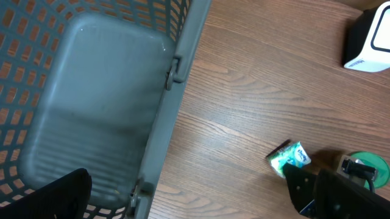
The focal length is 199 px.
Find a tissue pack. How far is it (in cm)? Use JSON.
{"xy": [289, 156], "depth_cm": 41.0}
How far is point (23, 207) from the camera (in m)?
0.06
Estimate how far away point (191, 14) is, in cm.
16.1
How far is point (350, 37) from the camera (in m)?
0.45
